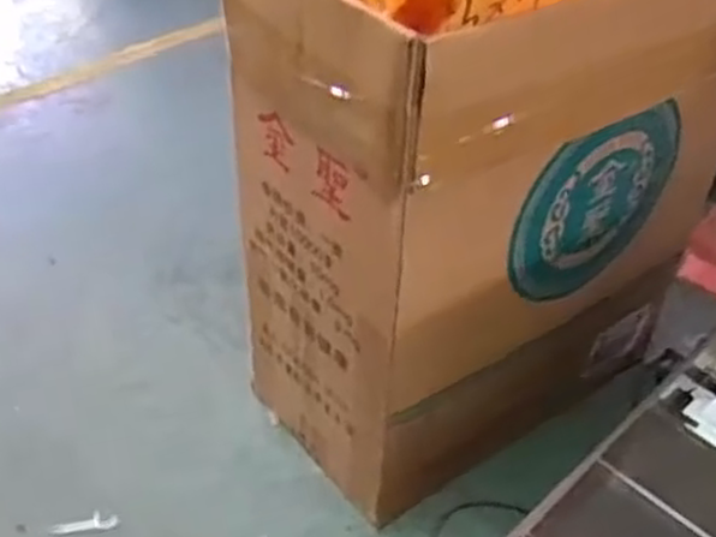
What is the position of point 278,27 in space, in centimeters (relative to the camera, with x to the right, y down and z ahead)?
(-6.4, -19.3, 75.4)

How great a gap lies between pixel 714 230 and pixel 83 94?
45.09 inches

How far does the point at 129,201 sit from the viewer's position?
1460 mm

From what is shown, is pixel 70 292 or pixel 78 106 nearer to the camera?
pixel 70 292

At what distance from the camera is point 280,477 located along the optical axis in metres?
1.045

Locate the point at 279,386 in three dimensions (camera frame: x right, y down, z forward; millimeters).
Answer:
(-91, 139, 1064)

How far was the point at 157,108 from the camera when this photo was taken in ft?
5.501

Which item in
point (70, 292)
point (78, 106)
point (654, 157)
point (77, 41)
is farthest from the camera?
point (77, 41)

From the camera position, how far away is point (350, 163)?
74.5 cm

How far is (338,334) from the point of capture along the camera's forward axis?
2.896 ft

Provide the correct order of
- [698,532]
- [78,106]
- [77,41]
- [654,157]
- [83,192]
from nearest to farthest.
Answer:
1. [698,532]
2. [654,157]
3. [83,192]
4. [78,106]
5. [77,41]

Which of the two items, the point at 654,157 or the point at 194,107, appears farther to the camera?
the point at 194,107

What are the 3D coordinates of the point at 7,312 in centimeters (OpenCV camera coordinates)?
(-46.2, 6.1, 122.7)

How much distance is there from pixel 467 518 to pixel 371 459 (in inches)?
5.64

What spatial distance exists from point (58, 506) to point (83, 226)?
1.710ft

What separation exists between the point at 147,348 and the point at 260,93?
1.557 feet

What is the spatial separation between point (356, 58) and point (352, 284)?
0.220m

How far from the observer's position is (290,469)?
41.64 inches

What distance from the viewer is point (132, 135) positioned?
5.277 ft

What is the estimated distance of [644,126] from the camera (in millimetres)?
859

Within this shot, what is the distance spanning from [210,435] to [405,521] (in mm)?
258

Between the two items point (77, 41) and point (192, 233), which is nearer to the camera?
point (192, 233)

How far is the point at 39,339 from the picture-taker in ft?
3.907
